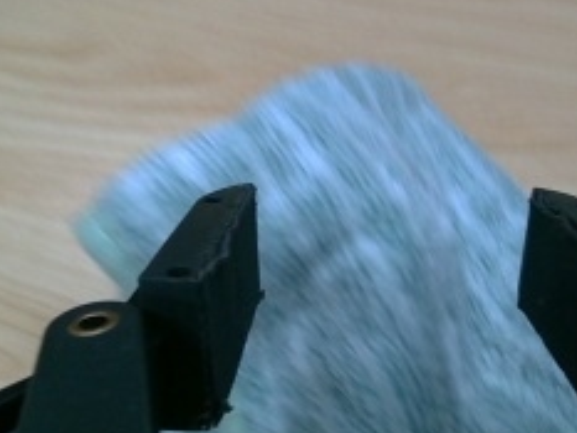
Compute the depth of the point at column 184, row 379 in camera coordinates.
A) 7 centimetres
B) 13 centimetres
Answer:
A
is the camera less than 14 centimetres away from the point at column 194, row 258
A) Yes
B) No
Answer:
A
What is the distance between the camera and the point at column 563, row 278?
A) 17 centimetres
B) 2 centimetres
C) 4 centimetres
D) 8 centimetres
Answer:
D
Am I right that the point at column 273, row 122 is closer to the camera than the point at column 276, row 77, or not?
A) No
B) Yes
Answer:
B
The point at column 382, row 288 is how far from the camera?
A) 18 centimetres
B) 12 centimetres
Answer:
B
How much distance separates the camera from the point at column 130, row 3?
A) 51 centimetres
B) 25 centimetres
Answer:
B
